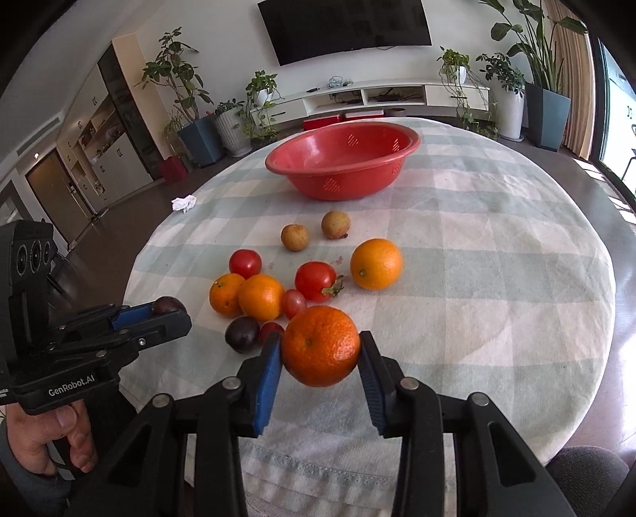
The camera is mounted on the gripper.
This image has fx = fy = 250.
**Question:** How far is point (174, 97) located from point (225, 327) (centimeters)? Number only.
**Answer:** 326

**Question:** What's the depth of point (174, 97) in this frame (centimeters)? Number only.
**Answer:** 195

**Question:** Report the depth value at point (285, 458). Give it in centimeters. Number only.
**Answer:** 12

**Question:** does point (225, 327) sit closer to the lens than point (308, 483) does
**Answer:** No.

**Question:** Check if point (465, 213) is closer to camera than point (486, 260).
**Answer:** No.

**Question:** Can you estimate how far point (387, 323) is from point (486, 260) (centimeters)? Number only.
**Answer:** 11

